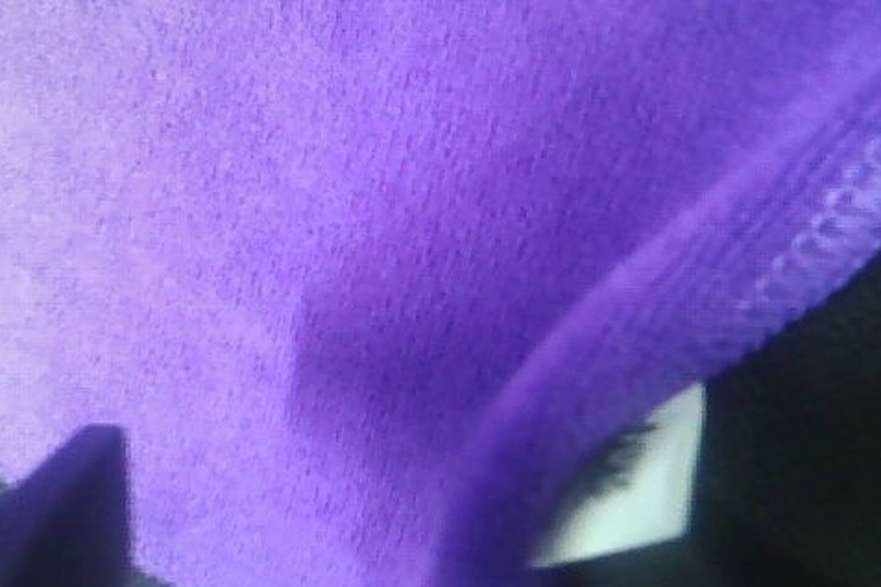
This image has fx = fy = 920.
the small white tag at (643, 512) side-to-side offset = 30 mm to the right.
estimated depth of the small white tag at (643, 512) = 95 mm.
